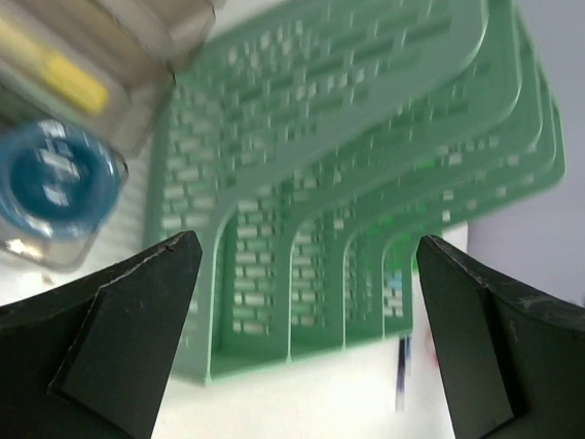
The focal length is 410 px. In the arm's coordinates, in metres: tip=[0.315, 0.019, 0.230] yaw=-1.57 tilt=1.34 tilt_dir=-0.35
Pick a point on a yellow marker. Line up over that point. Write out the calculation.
Yellow marker: at (65, 77)
Spot straight below the gripper: (52, 268)
Gap right in the image ≈ -0.017 m (measured parallel to the ground, though from here the point appears right of the landing spot)
Gap up in the image ≈ 0.133 m
Image right, in the arm's axes = (cos(yaw), sin(yaw)) = (cos(-1.57), sin(-1.57)) = (0.001, -1.000)
Image up, in the arm's axes = (-sin(yaw), cos(yaw)) = (1.000, 0.001)
Move = gap right · image right + gap up · image up = -0.017 · (0.001, -1.000) + 0.133 · (1.000, 0.001) = (0.133, 0.017) m
Goal = tip + move = (0.315, 0.019) + (0.133, 0.017) = (0.448, 0.036) m
Distance to move = √(0.133² + 0.017²) = 0.134 m
Lined up already (within 0.02 m)? 0.134 ≥ 0.02, so no
